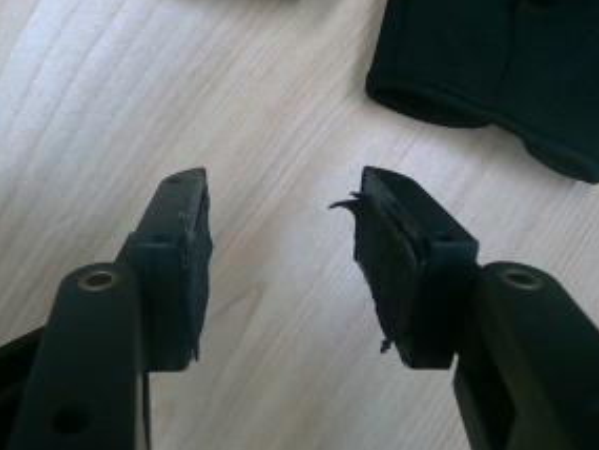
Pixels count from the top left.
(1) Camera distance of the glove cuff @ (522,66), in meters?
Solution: 0.162 m.
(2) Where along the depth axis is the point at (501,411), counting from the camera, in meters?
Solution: 0.072 m.
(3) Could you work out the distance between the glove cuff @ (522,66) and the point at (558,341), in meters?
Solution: 0.126 m.
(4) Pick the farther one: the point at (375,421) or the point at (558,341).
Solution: The point at (375,421).
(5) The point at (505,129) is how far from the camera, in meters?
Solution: 0.162 m.
